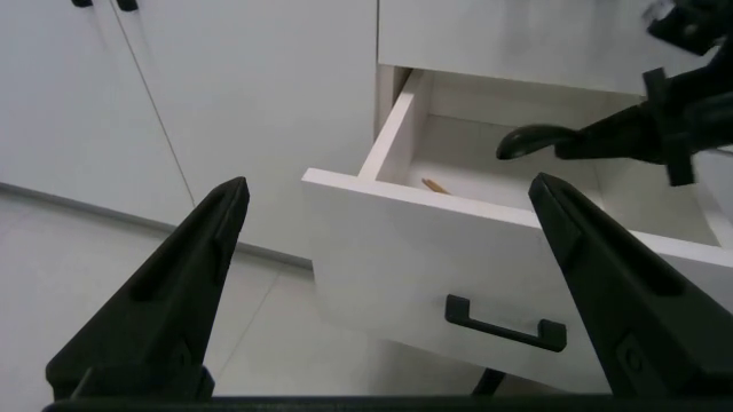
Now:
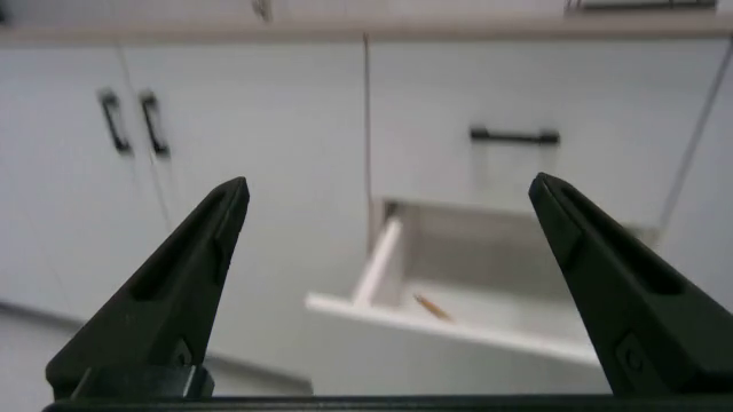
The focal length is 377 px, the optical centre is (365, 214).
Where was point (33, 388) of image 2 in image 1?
[45, 262]
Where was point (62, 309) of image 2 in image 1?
[56, 189]
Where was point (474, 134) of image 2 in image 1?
out of view
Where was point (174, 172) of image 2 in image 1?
[146, 30]
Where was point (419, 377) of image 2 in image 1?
[428, 259]
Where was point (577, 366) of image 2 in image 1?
hidden
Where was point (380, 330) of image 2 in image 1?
[387, 208]
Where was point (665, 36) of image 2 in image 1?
out of view
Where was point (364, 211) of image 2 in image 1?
[371, 80]
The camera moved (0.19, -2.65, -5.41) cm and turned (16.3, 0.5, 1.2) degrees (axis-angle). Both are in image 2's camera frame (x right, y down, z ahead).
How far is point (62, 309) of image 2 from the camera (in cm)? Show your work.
In image 1: (56, 189)
Lens distortion: small
With the camera's turn undone = (56, 189) rotated by (-16.3, -0.5, -1.2) degrees = (43, 305)
Disparity in x = 43 − 62 = -19 px
Pixels from centre = 43 − 365 = -322 px
Depth = (focal length × move right − pixels from centre × move ahead) / disparity = (377 × 0.19 − (-322) × (-5.41)) / (-19) = (71.63 − 1742.02) / (-19) = -1670.39 / (-19) = 87.9 cm
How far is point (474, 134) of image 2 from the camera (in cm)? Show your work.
In image 1: out of view, so can't triangulate
Depth ≈ 47.5 cm
